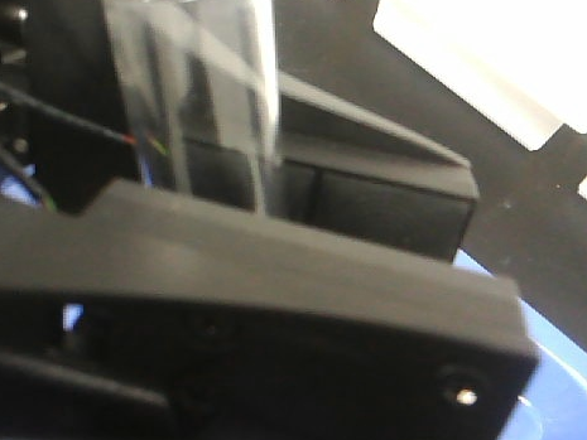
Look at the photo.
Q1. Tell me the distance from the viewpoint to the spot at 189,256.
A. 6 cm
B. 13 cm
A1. A

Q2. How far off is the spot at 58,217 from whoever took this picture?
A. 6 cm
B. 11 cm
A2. A

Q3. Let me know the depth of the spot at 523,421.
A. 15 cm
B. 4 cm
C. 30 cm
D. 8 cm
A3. C

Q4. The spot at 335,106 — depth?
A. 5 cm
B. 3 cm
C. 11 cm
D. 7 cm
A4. C

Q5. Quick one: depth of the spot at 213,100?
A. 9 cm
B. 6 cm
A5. A

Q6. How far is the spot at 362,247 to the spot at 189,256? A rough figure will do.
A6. 2 cm

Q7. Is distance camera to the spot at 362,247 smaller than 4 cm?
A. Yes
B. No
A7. B

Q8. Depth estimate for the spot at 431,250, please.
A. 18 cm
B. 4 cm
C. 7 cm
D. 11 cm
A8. D

